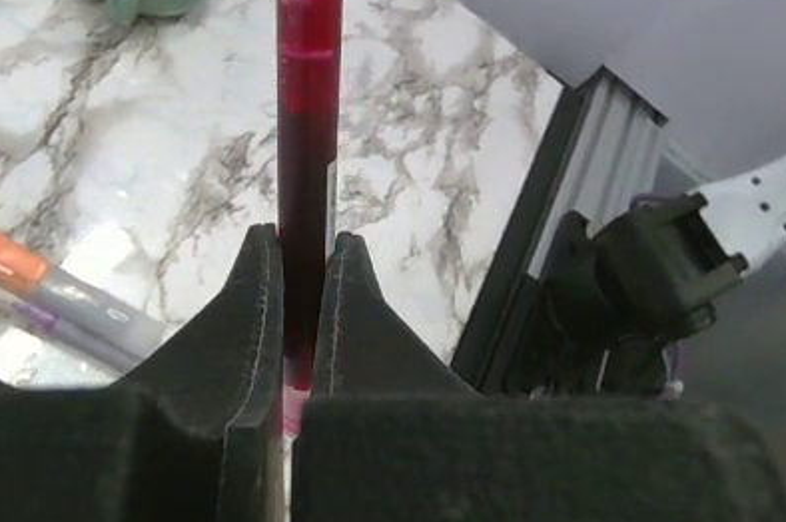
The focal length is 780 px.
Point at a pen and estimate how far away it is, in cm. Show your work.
Location: (76, 313)
Opposite edges: (41, 330), (71, 276)
Apparent size = √((71 - 41)² + (330 - 276)²) = 62 px
True size ≈ 3.3 cm
Depth = focal length × true size / apparent size = 780 × 3.3 / 62 = 41.5 cm
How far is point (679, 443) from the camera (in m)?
0.033
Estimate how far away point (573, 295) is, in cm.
58.1
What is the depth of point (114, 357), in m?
0.432
